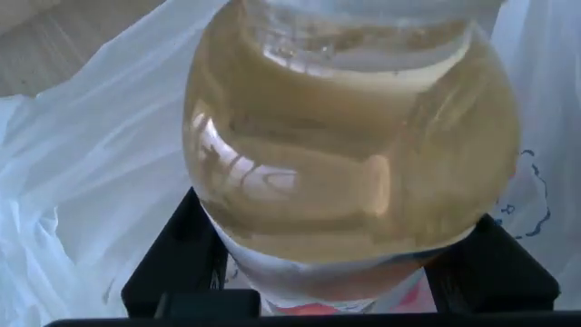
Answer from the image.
How far off is pixel (503, 30) from whoever took this picture? Report lengths in inches. Answer in a sentence.
Answer:
Pixel (503, 30) sits about 7.3 inches away.
How much extra distance from the camera does pixel (69, 34) have compared with pixel (543, 183)? Report lengths in inches. Tell me briefly.
Answer:
by 9.1 inches
How far from the camera would you say pixel (536, 42) is? Report lengths in inches. Answer in a sentence.
Answer:
Its depth is about 6.5 inches.
What is the distance between pixel (543, 183) and pixel (557, 104), measured point to point? Report lengths in inches. Tell me briefly.
Answer:
Close to 1.7 inches.
What is the distance between pixel (503, 30) and pixel (532, 29), measured point to point? Report lengths in inches. Answer in a sentence.
Answer:
I get 0.7 inches.
